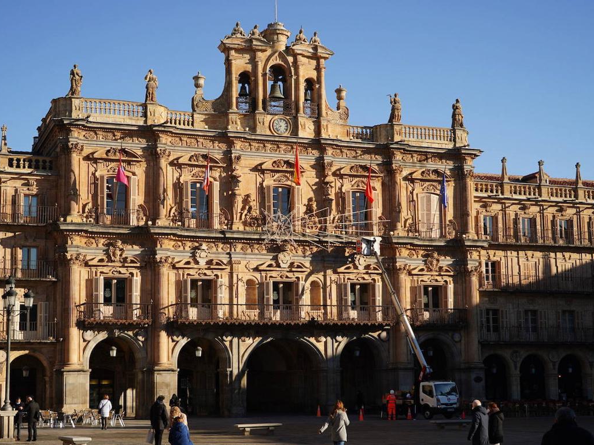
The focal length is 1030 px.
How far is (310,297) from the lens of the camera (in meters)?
60.6

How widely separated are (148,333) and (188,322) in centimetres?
237

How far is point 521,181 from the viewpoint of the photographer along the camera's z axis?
75064 mm

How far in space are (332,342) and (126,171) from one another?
15.5 metres

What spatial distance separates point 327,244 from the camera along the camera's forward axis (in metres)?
60.9

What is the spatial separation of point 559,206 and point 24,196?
35024mm

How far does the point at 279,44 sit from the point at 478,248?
690 inches

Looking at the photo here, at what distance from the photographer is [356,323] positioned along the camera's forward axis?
59.7m

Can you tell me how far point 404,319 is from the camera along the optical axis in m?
58.0

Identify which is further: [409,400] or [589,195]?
[589,195]

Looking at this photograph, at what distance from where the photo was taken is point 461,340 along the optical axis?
62.8 m

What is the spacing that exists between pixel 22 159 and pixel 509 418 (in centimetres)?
3047

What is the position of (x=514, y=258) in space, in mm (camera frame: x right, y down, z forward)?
(14199, 2322, 67235)

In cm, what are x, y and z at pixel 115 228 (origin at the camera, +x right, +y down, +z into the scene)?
(-1002, 33, 5664)

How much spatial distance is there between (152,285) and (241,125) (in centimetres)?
1097

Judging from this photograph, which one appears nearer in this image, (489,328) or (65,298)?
(65,298)

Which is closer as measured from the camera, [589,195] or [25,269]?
[25,269]

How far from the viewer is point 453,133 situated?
65.2m

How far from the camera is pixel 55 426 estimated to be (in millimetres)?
48321

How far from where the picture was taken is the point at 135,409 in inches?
2244

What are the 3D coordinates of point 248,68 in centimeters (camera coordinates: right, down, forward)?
(-286, -919, 6126)
